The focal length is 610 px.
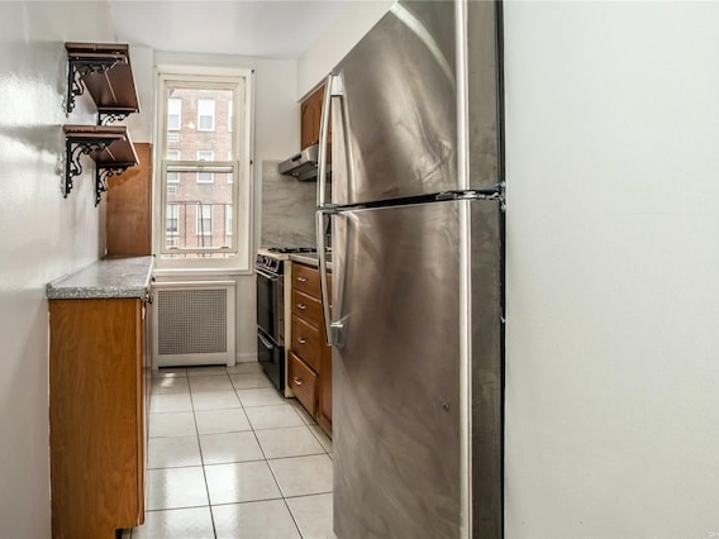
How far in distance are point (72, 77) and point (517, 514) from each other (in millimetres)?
2312

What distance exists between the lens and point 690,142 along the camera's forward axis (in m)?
0.91

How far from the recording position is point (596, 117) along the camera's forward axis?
1113mm

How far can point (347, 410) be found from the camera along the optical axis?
2.10 meters

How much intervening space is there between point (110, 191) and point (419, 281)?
13.4ft

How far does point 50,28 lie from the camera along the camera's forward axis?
2065 millimetres

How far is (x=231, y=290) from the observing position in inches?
210

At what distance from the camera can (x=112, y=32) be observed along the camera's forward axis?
14.1ft

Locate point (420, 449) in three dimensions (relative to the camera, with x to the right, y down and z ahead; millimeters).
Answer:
(159, 466, 1588)

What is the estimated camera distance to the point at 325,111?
2.17 m

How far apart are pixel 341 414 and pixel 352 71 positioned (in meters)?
1.17

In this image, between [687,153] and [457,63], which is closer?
[687,153]

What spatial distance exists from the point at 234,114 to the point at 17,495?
438 cm

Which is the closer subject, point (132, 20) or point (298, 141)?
point (132, 20)

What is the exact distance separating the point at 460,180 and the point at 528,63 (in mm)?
283

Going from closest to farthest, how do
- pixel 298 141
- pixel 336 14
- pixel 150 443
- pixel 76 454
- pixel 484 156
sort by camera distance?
pixel 484 156 → pixel 76 454 → pixel 150 443 → pixel 336 14 → pixel 298 141

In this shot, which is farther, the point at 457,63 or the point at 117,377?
the point at 117,377

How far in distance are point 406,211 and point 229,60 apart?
4.26 m

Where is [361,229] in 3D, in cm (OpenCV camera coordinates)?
(1, -12, 190)

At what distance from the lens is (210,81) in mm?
5350

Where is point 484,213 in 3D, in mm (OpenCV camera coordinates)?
(283, -128, 1397)

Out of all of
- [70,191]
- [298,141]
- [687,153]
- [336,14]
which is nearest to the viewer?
[687,153]

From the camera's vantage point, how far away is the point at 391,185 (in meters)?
1.69
